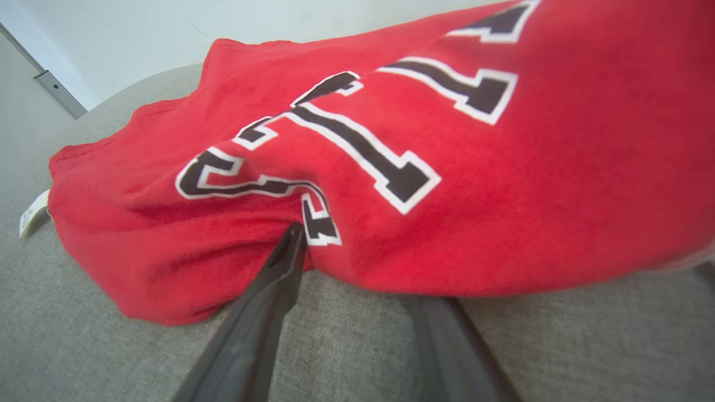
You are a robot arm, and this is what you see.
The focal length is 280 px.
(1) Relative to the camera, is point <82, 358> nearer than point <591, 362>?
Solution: No.
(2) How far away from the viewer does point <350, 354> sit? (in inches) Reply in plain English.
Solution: 4.0 inches from the camera.
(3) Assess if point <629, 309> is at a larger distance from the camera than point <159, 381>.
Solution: No.
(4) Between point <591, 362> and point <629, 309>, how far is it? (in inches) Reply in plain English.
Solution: That's roughly 0.9 inches.
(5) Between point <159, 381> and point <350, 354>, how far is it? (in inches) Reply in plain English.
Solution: Best guess: 3.2 inches.
